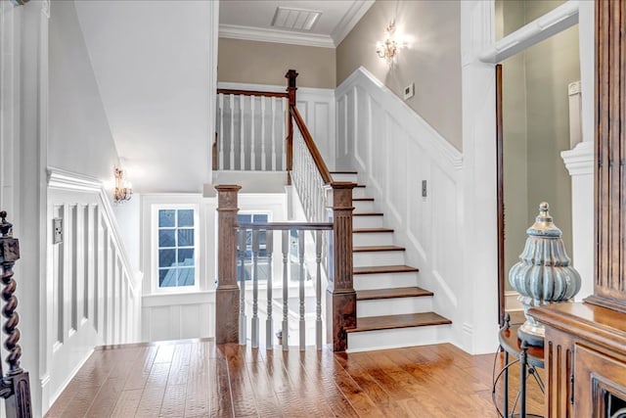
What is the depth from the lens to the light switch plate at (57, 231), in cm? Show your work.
Edge pixels: (57, 217), (57, 244)
Actual size parallel to the image plane ~ 13.9 cm
Size in pixels = 244 - 217 = 27 px
Focal length ~ 400 px
Depth = focal length * actual size / size in pixels = 400 * 13.9 / 27 = 205.9 cm
